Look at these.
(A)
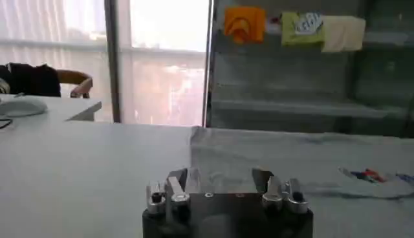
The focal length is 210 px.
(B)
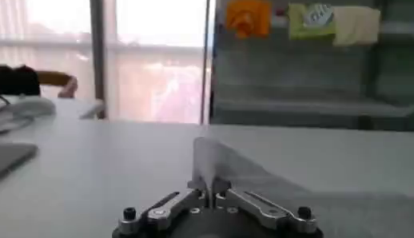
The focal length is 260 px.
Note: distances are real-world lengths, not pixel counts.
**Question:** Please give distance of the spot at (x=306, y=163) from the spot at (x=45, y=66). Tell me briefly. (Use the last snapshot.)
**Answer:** Straight line: 184.0 centimeters.

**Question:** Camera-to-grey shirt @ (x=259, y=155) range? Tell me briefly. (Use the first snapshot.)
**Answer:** Looks like 39.7 centimeters.

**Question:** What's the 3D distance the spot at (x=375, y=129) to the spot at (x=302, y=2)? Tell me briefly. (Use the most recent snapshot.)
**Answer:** 80.7 centimeters

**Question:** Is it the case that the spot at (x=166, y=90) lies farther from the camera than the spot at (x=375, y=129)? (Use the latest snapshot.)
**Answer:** yes

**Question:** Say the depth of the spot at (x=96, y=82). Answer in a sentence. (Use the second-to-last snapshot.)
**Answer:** I'd say 164.6 centimeters.

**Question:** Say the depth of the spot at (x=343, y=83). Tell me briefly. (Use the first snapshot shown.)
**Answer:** About 139.2 centimeters.

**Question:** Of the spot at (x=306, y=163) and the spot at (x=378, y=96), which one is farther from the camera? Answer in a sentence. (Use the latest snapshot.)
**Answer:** I'd go with the spot at (x=378, y=96).

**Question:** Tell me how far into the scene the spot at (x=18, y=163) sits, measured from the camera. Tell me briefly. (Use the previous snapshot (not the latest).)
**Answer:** Somewhere near 31.9 centimeters.

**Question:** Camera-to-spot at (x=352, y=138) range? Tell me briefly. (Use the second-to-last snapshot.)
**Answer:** Around 51.5 centimeters.

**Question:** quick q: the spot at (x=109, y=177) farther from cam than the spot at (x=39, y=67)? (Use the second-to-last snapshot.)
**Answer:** no

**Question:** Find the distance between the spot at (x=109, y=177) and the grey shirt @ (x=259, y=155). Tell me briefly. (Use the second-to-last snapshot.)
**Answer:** Around 25.5 centimeters.

